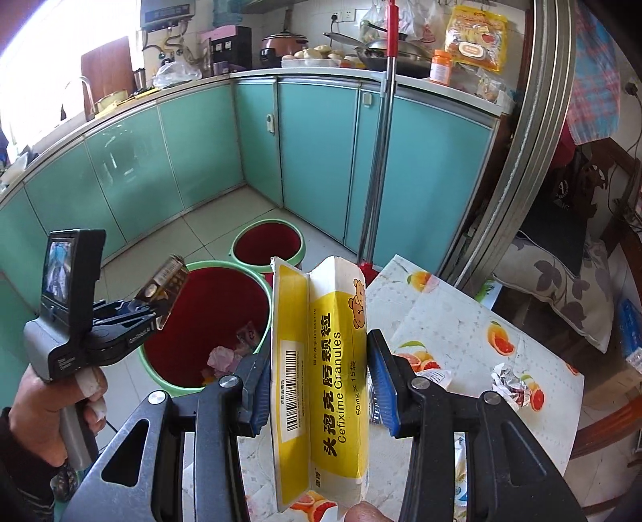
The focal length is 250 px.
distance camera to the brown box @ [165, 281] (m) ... 0.242
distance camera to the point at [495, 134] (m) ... 0.417
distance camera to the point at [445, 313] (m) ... 0.386
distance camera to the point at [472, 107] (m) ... 0.414
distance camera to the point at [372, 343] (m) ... 0.107
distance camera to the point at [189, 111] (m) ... 0.942
